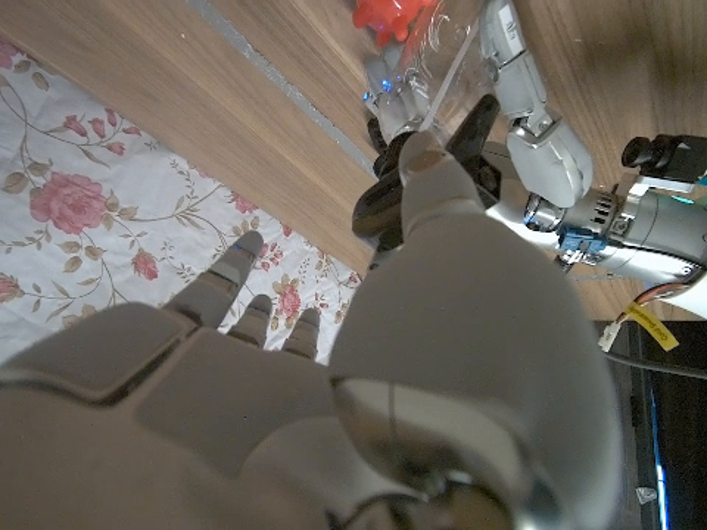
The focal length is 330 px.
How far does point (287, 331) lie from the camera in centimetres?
65.8

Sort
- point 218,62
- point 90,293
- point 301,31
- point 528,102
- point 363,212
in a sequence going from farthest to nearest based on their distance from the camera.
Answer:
point 90,293
point 218,62
point 301,31
point 528,102
point 363,212

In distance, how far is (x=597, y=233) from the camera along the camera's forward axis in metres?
0.242

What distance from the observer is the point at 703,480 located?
1.183 metres

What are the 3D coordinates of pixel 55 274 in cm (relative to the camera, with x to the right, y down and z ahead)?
(-39.8, 1.2, 40.0)

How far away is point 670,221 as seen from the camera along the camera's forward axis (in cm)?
23.4

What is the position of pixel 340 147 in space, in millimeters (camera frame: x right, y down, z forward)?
(-19, -142, 439)

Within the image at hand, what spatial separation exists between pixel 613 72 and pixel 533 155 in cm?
17.6

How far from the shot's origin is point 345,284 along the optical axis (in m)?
0.782

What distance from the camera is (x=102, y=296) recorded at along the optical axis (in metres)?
0.437

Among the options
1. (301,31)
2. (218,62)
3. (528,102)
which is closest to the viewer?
(528,102)

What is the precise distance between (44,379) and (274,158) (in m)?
0.469

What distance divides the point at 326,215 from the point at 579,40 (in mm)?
398

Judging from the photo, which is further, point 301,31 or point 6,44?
point 6,44

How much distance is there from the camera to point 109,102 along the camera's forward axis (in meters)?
0.440

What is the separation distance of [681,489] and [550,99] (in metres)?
1.526

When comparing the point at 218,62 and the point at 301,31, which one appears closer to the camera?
the point at 301,31

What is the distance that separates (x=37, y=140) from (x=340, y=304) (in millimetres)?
582

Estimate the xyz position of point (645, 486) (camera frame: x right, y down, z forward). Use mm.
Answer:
(1024, 728, 1236)

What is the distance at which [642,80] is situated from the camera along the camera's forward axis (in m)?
0.306

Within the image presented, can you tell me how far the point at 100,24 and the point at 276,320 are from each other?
0.473 metres

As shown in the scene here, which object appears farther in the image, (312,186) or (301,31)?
(312,186)

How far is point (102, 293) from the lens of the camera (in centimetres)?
43.7
